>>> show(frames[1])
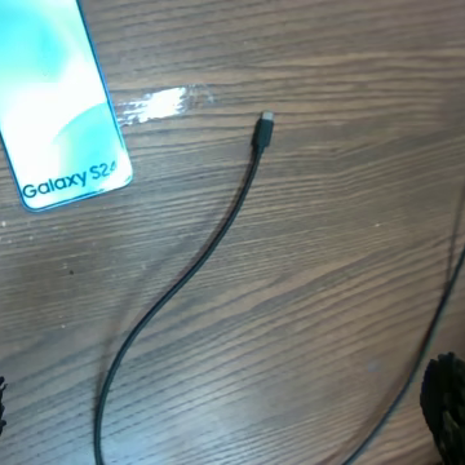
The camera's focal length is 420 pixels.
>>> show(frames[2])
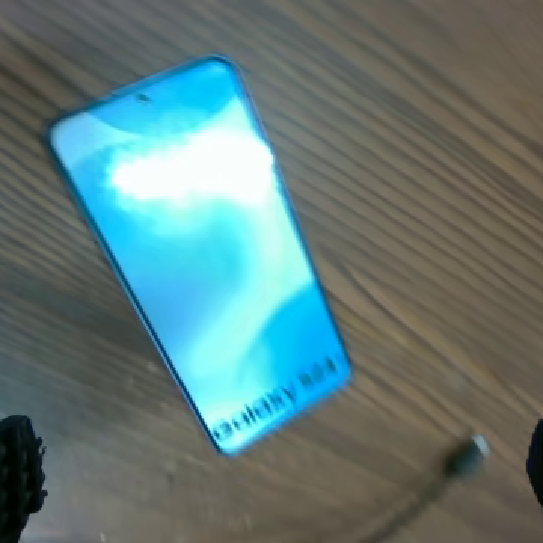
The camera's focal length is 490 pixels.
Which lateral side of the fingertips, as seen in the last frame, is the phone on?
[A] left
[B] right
[A] left

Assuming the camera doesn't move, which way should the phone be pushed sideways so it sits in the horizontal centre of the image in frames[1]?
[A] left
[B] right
[B] right

